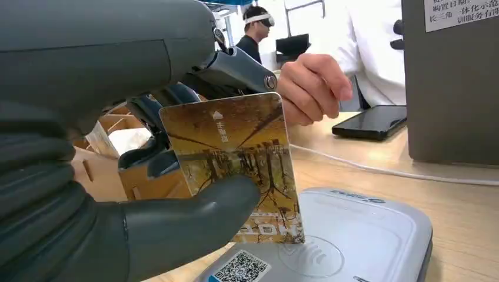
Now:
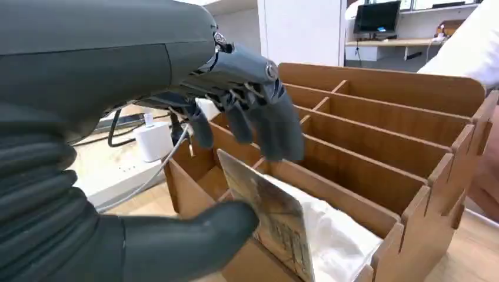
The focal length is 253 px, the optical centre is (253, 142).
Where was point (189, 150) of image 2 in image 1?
hidden
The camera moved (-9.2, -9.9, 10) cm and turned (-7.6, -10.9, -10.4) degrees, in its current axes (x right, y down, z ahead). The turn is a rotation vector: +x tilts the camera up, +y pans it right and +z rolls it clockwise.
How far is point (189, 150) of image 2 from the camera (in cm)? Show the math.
In image 1: hidden, so can't triangulate
Depth by eye ~ 25.8 cm
